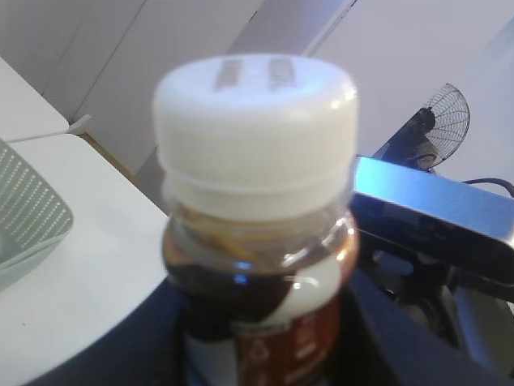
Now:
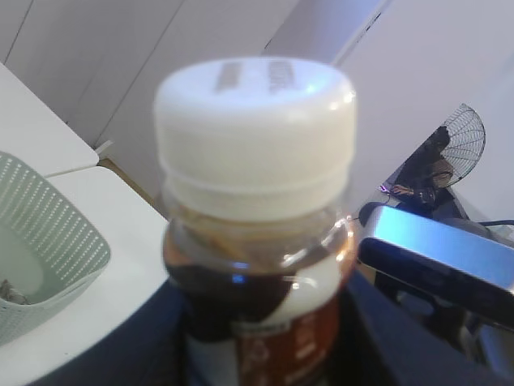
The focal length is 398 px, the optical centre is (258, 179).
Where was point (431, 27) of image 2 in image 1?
[419, 0]
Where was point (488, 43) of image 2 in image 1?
[476, 19]
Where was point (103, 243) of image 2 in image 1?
[65, 209]
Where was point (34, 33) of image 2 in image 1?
out of view
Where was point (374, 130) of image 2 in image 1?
[358, 107]
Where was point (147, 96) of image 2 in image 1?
[126, 68]
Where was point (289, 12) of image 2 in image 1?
out of view
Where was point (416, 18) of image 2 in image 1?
out of view
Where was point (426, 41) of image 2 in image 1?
[413, 15]
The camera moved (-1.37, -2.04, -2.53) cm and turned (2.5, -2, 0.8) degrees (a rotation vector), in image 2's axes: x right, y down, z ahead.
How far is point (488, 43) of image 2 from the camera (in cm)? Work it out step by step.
Same point in image 1: (476, 19)
Lens distortion: small
Without the rotation = (476, 19) rotated by (-2.5, 2, -0.8) degrees = (488, 33)
Disparity in y = 33 - 43 = -10 px
Pixels from centre = 33 - 179 = -146 px
Depth = (focal length · move down - pixels from centre · move ahead) / disparity = (398 · (-2.04) - (-146) · (-2.53)) / (-10) = (-811.92 - 369.38) / (-10) = -1181.3 / (-10) = 118.1 cm
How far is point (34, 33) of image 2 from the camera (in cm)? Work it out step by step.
Same point in image 1: out of view, so can't triangulate
Depth by eye ≈ 118.5 cm
